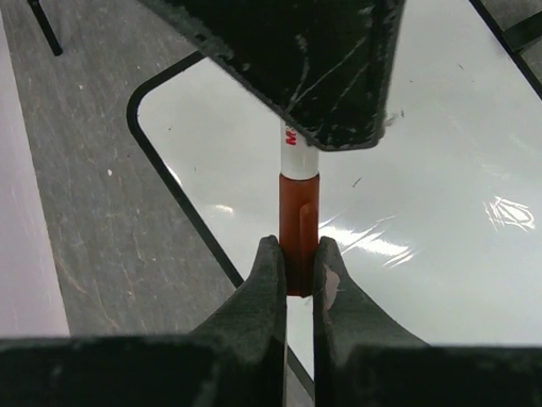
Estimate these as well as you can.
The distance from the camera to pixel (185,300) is 0.54 m.
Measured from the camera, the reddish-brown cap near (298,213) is 0.12 m away.
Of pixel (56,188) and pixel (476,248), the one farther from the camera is pixel (56,188).
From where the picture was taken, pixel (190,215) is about 0.24 m away.
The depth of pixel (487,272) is 0.24 m.
